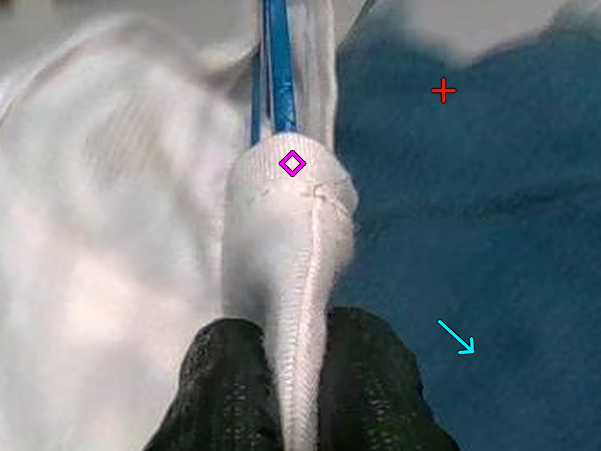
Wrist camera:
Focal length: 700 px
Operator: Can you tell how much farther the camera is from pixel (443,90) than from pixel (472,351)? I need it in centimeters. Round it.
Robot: 12
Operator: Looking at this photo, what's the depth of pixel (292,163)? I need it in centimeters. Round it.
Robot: 10
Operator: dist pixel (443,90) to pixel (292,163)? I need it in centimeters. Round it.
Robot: 22
